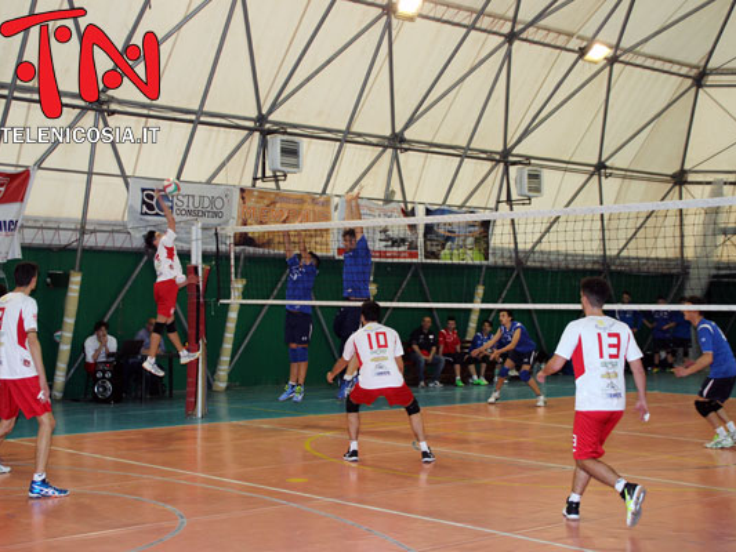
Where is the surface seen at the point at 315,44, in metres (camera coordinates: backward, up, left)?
(-18.98, 4.70, 1.06)

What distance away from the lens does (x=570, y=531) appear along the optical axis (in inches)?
258

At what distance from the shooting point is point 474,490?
8.18 meters

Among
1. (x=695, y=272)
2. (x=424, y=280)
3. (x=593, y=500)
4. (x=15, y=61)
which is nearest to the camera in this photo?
(x=593, y=500)

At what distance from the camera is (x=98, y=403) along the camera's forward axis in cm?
1622

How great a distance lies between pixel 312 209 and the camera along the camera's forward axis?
19.9 m

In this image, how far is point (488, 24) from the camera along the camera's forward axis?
20.6 meters

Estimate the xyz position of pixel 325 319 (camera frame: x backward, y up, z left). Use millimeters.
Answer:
(-21092, -981, 965)

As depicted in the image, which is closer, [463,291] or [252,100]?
[252,100]

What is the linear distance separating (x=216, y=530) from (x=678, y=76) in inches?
854

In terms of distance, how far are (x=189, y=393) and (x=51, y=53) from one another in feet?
21.9

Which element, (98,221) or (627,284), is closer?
(98,221)

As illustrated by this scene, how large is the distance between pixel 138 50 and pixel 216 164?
3.04 metres

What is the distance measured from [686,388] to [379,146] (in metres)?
8.55

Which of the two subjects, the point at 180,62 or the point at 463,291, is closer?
the point at 180,62

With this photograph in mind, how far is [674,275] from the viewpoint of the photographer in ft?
88.7

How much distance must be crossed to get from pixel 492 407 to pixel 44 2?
1020cm

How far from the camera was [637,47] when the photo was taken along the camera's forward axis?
22.8 meters

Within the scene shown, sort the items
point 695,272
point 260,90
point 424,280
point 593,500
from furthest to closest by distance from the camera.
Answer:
point 695,272, point 424,280, point 260,90, point 593,500

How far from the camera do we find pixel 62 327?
55.3 feet

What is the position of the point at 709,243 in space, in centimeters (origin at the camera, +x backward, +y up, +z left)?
(-2647, 92, -971)

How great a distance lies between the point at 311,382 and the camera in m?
20.7

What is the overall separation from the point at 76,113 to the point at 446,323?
10.4m
